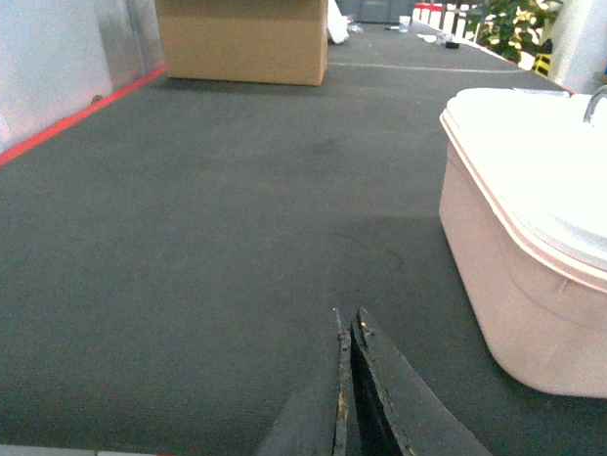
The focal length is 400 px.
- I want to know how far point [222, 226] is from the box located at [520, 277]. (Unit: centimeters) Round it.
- 36 cm.
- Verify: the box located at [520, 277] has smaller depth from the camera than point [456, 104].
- Yes.
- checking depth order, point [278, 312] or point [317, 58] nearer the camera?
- Point [278, 312].
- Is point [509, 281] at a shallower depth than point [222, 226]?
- Yes.
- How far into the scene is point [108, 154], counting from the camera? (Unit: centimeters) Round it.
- 71 cm.
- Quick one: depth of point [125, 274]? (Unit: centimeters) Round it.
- 43 cm.
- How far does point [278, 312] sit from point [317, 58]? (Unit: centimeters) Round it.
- 92 cm.
